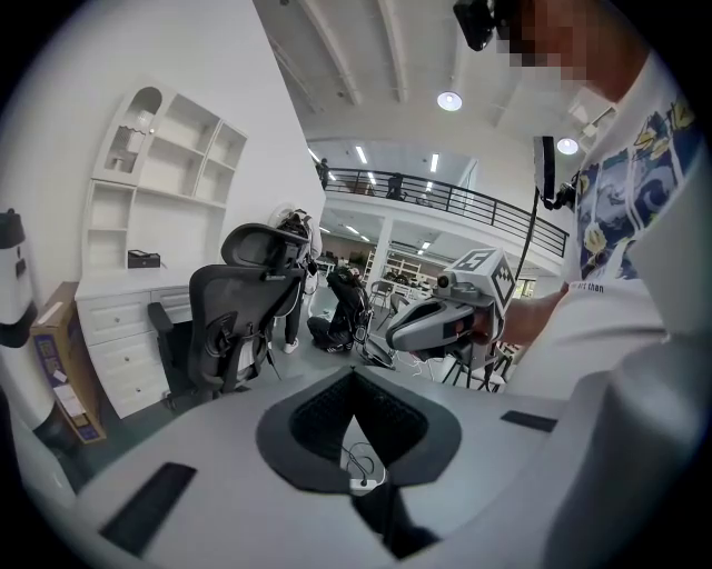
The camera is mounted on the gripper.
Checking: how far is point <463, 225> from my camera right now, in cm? approx. 394.6 centimeters
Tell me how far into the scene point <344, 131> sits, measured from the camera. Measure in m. approx. 5.275 meters
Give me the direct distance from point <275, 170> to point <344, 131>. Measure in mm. approx. 5866 millimeters
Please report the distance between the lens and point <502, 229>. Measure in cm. approx. 354.4 centimeters
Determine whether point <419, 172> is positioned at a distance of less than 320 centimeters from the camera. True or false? false
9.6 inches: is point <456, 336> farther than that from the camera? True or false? false
